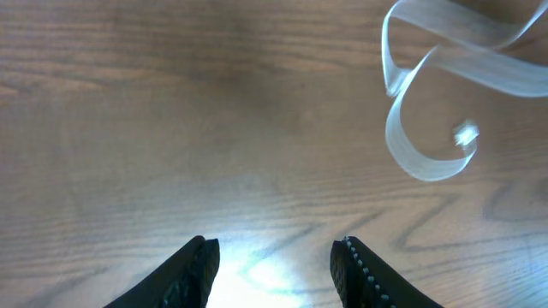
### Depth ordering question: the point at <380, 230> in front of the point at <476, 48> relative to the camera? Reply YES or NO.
YES

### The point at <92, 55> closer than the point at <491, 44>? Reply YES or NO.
YES

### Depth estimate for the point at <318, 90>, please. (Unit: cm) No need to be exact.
33

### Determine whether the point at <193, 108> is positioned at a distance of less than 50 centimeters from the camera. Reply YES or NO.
YES

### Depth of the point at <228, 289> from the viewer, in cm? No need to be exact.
29

